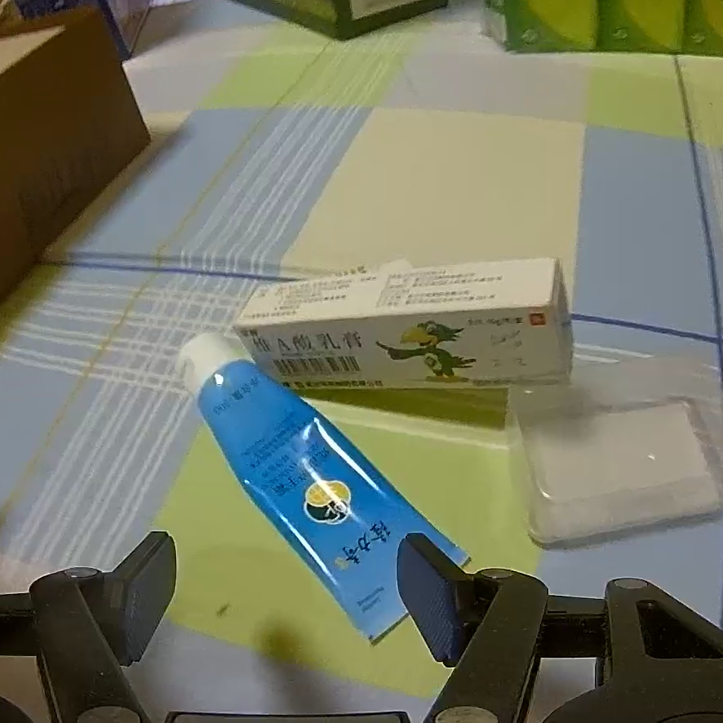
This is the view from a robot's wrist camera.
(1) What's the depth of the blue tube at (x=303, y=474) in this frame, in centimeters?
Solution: About 22.5 cm.
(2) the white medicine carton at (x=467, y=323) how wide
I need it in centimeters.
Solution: 4.6 cm, roughly.
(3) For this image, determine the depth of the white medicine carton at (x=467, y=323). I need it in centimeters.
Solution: The white medicine carton at (x=467, y=323) sits about 19.4 cm away.
